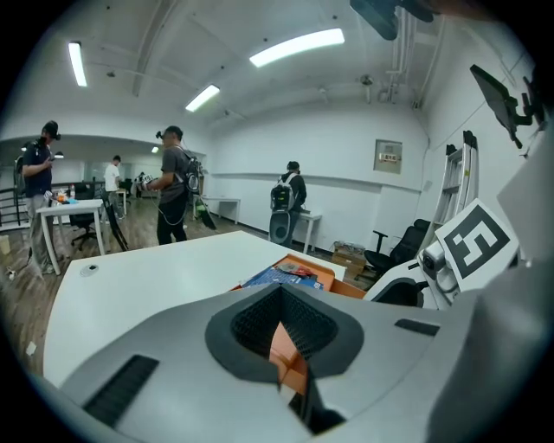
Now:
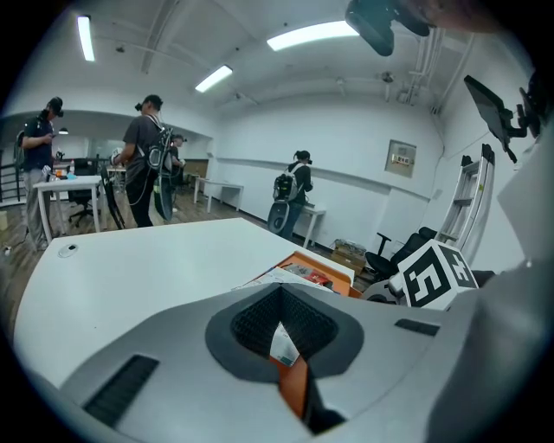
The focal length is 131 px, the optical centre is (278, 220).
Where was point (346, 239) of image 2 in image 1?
[345, 240]
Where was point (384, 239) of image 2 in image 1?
[381, 236]
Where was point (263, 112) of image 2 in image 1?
[252, 126]
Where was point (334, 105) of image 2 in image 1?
[319, 113]
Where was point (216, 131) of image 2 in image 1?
[209, 148]
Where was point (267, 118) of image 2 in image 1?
[257, 131]
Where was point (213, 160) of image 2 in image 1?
[208, 176]
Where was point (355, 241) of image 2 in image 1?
[353, 242]
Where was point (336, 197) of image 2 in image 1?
[330, 201]
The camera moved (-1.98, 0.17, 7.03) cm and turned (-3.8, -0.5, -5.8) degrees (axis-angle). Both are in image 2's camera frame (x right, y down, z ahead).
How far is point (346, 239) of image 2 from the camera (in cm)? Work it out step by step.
Match in image 1: (345, 240)
Lens distortion: small
Corrected for the turn = (345, 240) rotated by (3.8, 0.5, 5.8) degrees = (344, 238)
Disparity in x = 344 − 346 = -2 px, too small to triangulate
Depth by eye ≈ 221.8 cm
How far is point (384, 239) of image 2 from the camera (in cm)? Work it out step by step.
Match in image 1: (381, 236)
Lens distortion: too large to triangulate
Depth by eye ≈ 149.2 cm
